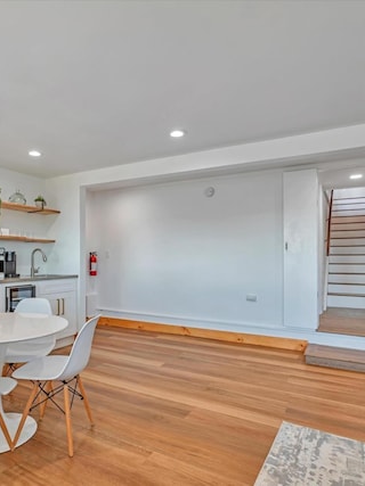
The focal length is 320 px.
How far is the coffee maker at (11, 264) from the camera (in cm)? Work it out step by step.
Opposite edges: (9, 251), (11, 277)
True size ≈ 36.6 cm
Size in pixels = sqrt((11 - 9)^2 + (277 - 251)^2) = 26 px
Depth = focal length * true size / size in pixels = 320 * 36.6 / 26 = 450.5 cm
